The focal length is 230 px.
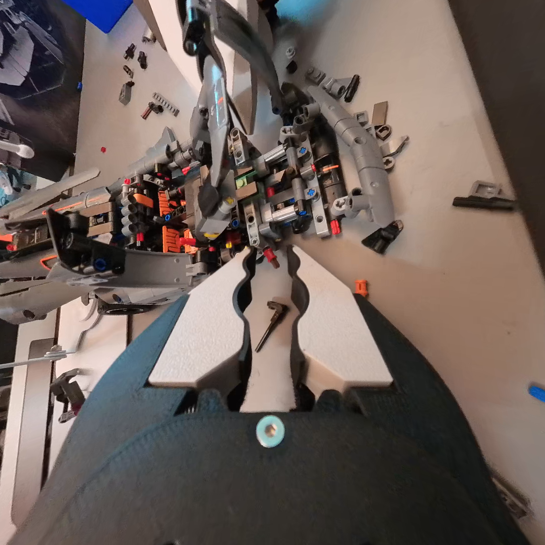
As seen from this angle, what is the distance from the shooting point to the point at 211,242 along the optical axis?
157mm

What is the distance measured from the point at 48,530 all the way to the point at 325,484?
0.047 meters

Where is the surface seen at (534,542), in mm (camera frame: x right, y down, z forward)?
(108, 112, 95)

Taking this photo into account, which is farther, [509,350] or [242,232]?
[242,232]

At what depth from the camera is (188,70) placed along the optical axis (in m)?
0.149

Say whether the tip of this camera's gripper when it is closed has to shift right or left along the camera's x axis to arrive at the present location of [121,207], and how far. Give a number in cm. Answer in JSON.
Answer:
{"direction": "left", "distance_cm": 11.8}

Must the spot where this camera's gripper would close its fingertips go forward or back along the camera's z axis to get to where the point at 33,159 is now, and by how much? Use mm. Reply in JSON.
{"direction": "forward", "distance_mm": 220}

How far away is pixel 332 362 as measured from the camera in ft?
0.221

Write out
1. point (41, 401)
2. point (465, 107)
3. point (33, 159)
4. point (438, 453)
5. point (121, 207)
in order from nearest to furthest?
point (438, 453)
point (465, 107)
point (121, 207)
point (41, 401)
point (33, 159)

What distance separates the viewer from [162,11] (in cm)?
13.9

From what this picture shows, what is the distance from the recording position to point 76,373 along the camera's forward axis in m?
0.281

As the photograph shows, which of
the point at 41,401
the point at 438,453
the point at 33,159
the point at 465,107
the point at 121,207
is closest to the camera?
the point at 438,453

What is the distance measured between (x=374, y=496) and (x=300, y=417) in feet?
0.058

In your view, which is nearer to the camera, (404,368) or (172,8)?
(404,368)

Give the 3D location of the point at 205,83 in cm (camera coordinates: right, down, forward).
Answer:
(-3.6, -10.1, 12.2)

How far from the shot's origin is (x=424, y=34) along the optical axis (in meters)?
0.142

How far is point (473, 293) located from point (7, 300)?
31.5 centimetres

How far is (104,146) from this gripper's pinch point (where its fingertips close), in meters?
0.365

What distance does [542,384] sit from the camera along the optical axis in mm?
100

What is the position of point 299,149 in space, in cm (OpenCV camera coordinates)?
(1.8, -8.2, 15.2)

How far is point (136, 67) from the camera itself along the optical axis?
32.6 centimetres

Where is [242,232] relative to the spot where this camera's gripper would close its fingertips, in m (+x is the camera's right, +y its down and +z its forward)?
(-0.021, -0.012, 0.009)

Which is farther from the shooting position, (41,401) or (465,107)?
(41,401)

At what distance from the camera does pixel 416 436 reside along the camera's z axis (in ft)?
0.170

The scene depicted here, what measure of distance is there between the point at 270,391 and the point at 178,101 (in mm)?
319

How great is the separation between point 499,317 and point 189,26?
200 mm

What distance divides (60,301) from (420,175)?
26.5 centimetres
